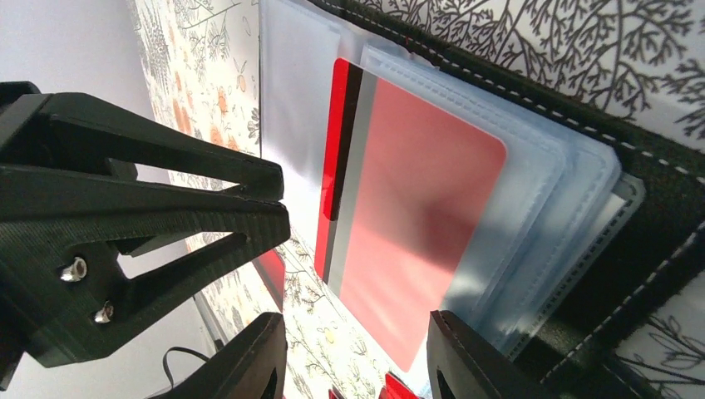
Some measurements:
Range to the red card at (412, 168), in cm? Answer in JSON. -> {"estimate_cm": 9}
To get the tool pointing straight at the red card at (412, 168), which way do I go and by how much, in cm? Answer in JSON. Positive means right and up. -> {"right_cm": 1, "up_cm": 4}
